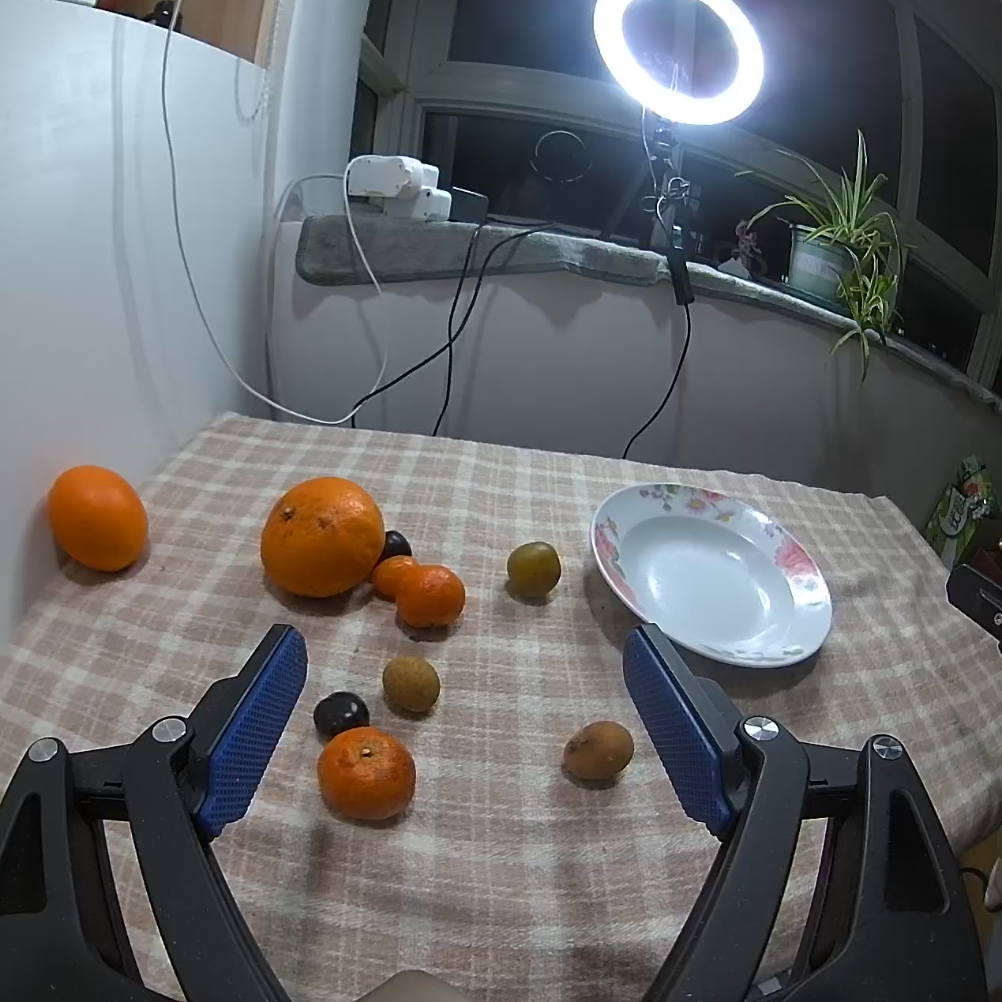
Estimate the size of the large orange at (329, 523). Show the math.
True size ≈ 7.0 cm
Opposite edges: (295, 593), (351, 481)
Apparent size = √((351 - 295)² + (593 - 481)²) = 125 px
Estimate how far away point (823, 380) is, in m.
0.537
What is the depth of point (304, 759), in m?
0.183
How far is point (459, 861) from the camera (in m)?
0.151
